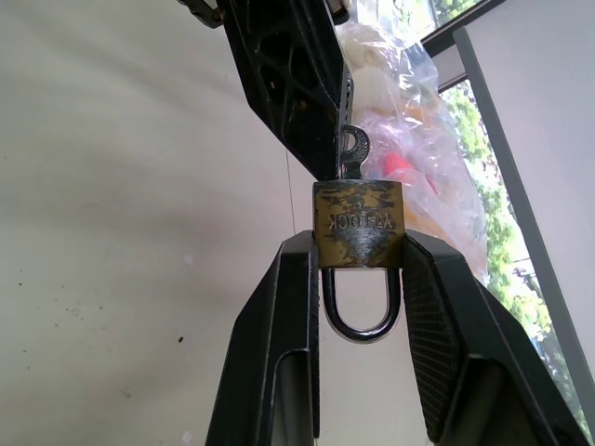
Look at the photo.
Report the depth value at the padlock @ 360,226. I need it in metres. Leave out the unit.
0.099

Report the depth value at the key @ 352,151. I need it in metres. Leave out the unit.
0.110

Report the depth value at pixel 284,125. I need it in metres. Leave out the unit.
0.110

Report the depth value at pixel 340,224. I need it in metres. Leave out the unit.
0.098

Report the depth value at pixel 317,426. I need it in metres. Leave out the unit.
0.070

